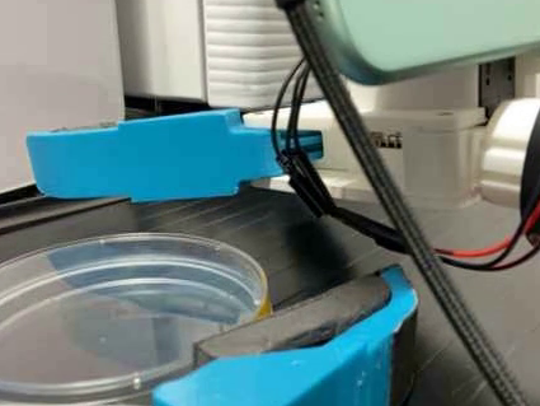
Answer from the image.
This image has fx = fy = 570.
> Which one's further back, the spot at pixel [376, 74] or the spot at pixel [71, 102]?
The spot at pixel [71, 102]
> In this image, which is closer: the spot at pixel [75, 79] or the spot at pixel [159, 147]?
The spot at pixel [159, 147]
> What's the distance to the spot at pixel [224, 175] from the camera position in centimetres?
Around 22.6 centimetres
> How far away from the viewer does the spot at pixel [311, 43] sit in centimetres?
Around 11.4 centimetres
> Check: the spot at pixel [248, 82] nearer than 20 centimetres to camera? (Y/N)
N
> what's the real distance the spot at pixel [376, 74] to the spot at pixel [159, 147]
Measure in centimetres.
Around 12.5 centimetres
